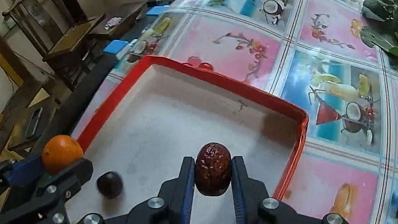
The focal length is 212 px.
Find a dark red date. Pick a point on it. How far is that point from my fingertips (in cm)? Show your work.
Where the fingertips would meet: at (212, 169), depth: about 12.9 cm
Dark red date: at (214, 173), depth: about 10.9 cm
Ahead = object depth - fingertip depth = 10.9 - 12.9 = -2.0 cm
Right of the fingertips: about 0.1 cm
Down from the fingertips: about -0.3 cm
Distance = sqrt(ahead^2 + right^2 + down^2) = sqrt((-2.0)^2 + 0.1^2 + (-0.3)^2) = 2.0 cm
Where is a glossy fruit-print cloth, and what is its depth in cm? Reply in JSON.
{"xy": [334, 28], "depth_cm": 27.8}
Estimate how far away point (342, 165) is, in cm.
17.1
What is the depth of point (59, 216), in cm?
7.4
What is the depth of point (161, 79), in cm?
26.4
